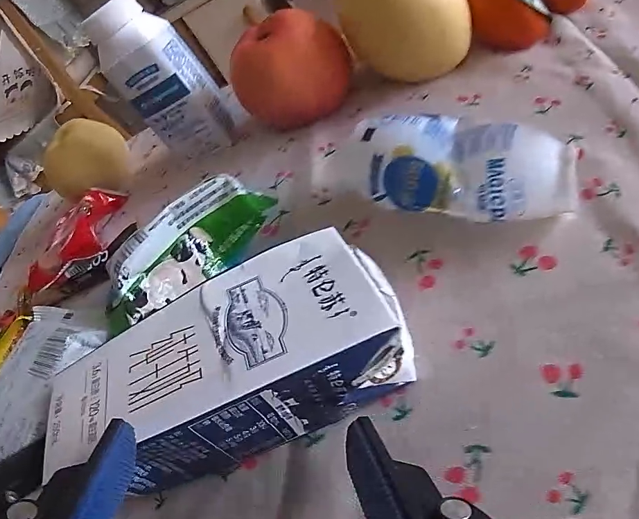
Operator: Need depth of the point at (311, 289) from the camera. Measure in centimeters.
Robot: Somewhere near 12.8cm.
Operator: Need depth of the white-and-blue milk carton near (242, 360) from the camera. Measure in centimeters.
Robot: Somewhere near 11.8cm.
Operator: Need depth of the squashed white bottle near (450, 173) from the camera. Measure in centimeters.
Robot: Somewhere near 14.6cm.
